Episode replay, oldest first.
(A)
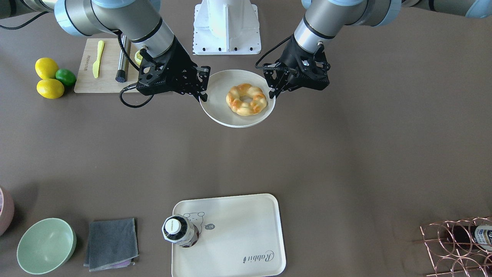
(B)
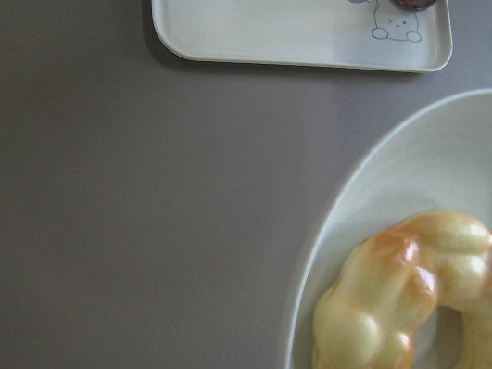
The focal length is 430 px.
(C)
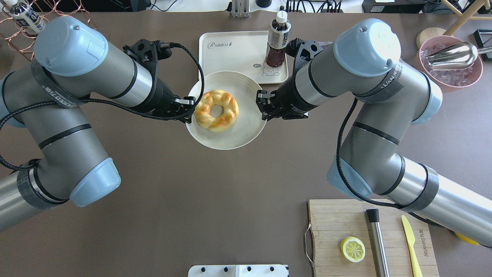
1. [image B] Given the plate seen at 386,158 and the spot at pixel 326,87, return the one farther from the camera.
The more distant is the spot at pixel 326,87.
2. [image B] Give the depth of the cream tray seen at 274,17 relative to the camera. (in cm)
The depth is 39.6 cm.
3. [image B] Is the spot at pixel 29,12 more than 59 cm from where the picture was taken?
No.
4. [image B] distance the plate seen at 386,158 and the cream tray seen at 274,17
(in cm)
The distance is about 27.8 cm.
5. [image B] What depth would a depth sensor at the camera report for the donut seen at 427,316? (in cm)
About 15.0 cm from the camera.
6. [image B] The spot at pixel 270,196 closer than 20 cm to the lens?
No.
